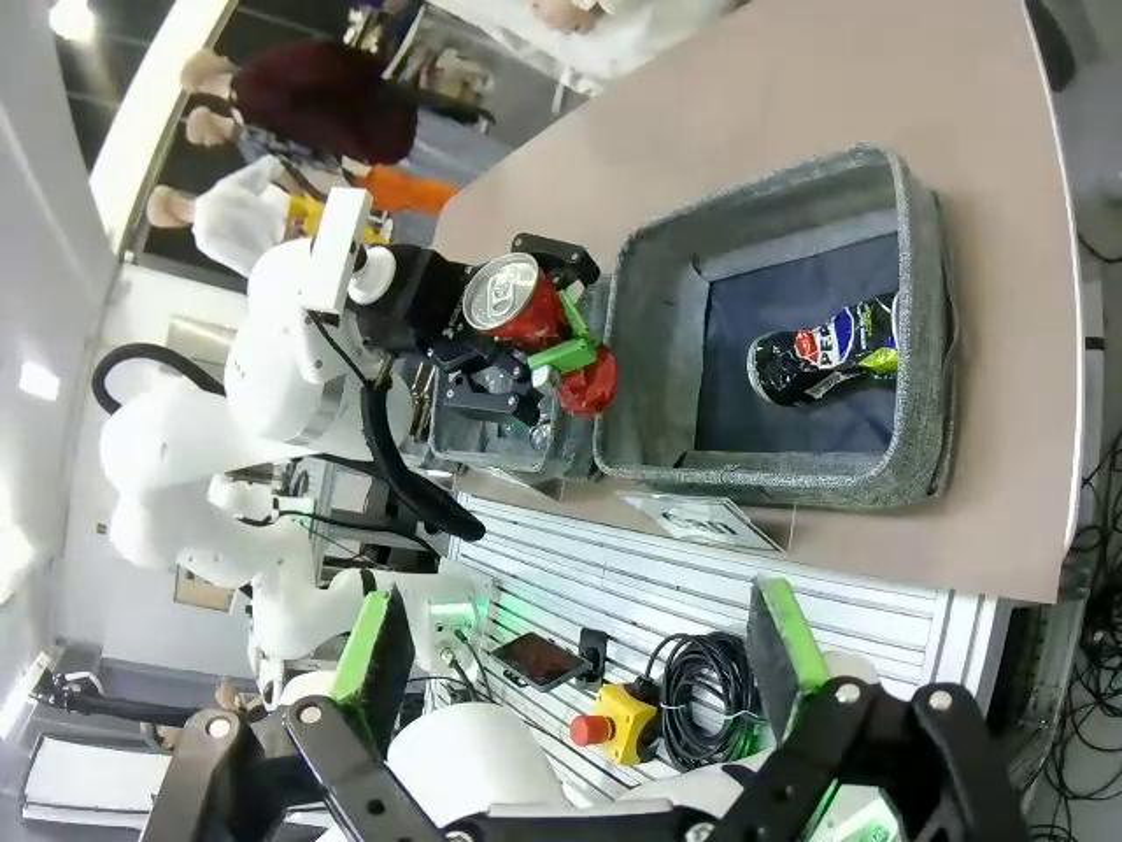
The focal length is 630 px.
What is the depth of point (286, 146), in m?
2.033
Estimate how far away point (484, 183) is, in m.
1.134
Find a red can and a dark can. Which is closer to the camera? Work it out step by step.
Red can: pixel (512, 302), depth ≈ 36.9 cm
Dark can: pixel (796, 367), depth ≈ 41.6 cm
Compare the depths: 36.9 < 41.6
Closer: red can
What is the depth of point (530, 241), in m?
0.402
